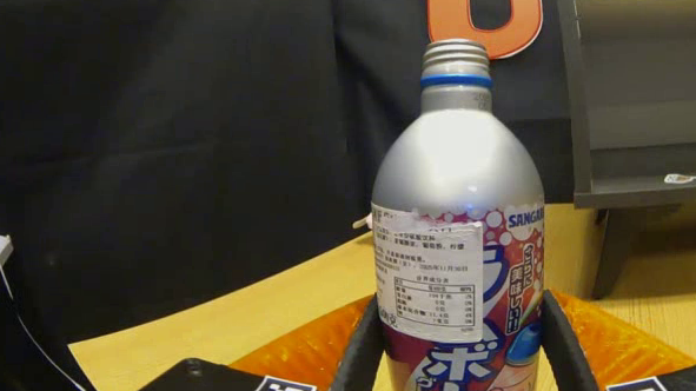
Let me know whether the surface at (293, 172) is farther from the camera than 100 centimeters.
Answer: no
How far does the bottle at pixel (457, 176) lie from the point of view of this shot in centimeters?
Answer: 10.1
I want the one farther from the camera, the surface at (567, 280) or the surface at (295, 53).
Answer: surface at (295, 53)
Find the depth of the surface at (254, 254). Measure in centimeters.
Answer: 82.6
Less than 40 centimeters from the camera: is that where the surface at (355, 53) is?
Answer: no
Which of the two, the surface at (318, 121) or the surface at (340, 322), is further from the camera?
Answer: surface at (318, 121)
